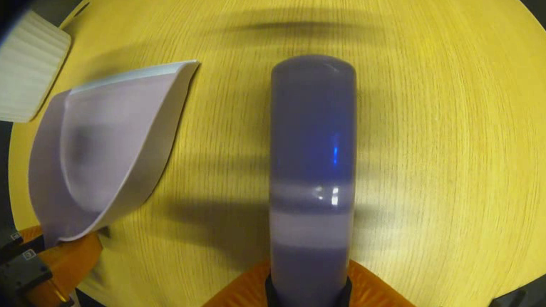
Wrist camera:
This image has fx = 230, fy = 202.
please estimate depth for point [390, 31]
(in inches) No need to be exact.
5 in.
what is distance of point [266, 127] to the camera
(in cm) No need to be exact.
14 cm.
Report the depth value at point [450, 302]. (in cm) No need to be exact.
10 cm.
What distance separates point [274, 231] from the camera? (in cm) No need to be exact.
9 cm.
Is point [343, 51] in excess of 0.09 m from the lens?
Yep.
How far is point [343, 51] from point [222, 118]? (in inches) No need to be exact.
4 in.
